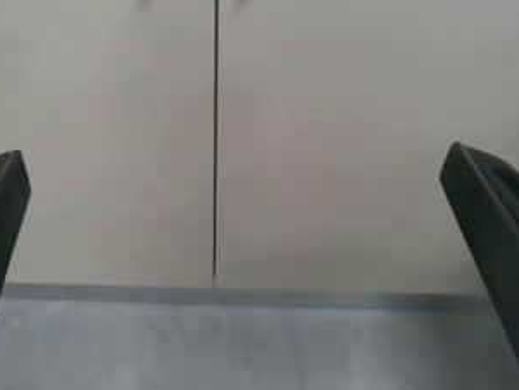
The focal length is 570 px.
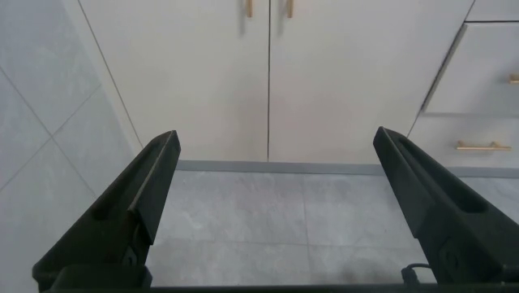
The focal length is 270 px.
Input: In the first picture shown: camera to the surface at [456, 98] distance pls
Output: 556 millimetres
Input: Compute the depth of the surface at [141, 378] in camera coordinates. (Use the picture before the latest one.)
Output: 795 millimetres
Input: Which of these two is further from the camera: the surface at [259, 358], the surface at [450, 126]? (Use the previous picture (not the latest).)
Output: the surface at [259, 358]
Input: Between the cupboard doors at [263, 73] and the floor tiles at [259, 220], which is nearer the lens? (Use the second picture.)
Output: the cupboard doors
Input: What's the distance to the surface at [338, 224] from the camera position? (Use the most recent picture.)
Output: 828 millimetres
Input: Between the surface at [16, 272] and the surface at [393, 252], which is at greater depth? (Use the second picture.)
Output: the surface at [393, 252]
